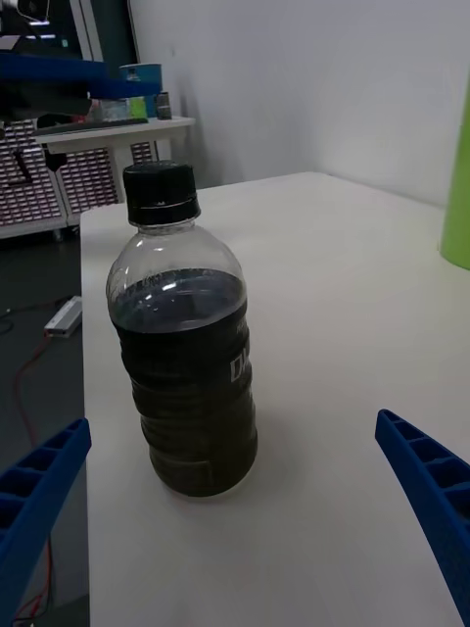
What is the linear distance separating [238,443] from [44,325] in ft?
7.231

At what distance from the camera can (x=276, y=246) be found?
570mm

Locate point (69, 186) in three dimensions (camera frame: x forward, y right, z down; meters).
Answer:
(3.138, -1.328, -1.066)

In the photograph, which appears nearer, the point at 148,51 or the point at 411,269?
the point at 411,269

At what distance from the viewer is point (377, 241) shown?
55.2 cm

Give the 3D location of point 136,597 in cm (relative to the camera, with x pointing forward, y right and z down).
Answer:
(18.3, -4.5, 13.5)

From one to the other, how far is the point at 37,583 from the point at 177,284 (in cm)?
114.1

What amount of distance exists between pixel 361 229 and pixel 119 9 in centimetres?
325.5

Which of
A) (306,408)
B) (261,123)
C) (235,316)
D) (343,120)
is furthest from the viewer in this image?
(261,123)

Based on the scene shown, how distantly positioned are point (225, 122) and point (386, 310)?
55.15 inches

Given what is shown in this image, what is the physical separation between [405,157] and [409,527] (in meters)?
0.698

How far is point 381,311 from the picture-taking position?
0.390 metres

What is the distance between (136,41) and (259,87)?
2.287m

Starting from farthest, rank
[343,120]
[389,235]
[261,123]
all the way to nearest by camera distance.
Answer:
[261,123] → [343,120] → [389,235]

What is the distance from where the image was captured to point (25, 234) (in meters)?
3.239

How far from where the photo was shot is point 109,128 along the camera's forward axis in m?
1.414

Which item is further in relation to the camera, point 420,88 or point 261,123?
point 261,123

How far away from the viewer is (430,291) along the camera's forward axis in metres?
0.417

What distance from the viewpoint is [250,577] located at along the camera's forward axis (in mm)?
187

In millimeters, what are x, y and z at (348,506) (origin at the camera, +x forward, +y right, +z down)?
(215, 66, 107)

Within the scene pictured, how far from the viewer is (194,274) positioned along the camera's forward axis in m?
0.169

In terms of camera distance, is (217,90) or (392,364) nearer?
(392,364)

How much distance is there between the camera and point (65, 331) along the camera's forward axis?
6.645 feet
